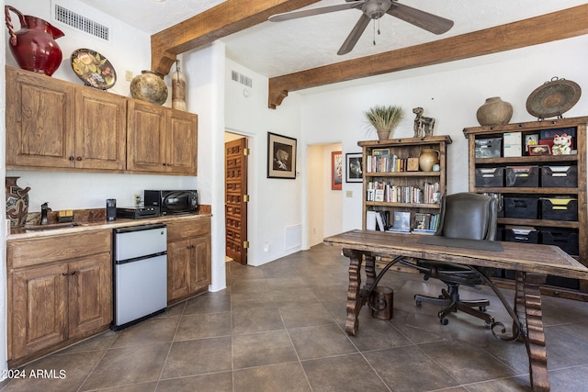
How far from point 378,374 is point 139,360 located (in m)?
1.67

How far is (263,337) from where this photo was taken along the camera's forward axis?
238 cm

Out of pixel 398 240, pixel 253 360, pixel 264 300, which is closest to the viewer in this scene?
pixel 253 360

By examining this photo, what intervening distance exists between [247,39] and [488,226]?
10.7 ft

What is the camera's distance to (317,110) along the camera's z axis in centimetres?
539

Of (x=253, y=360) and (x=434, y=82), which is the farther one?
(x=434, y=82)

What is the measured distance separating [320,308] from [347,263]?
1767 millimetres

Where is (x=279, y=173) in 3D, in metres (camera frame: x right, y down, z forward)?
(-0.24, -0.39, 4.89)

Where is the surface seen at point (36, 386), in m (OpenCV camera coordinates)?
(-1.59, 1.18, 1.78)

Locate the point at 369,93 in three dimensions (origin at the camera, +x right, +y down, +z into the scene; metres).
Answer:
(1.29, -1.75, 4.89)

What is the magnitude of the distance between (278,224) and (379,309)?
256 centimetres

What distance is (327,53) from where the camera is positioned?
3.75 meters

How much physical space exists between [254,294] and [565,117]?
4.19 meters

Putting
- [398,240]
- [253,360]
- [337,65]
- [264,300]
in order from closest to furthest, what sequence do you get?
[253,360]
[398,240]
[264,300]
[337,65]

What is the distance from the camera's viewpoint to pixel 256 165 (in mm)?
4434

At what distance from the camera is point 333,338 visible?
236cm

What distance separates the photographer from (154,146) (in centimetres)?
297

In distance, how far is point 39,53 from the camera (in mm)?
2213

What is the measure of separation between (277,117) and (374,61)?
179 centimetres

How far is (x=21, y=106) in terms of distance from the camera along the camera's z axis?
2076mm

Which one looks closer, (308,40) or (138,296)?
(138,296)

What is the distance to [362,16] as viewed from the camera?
2.07 meters

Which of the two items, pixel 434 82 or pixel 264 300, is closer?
pixel 264 300
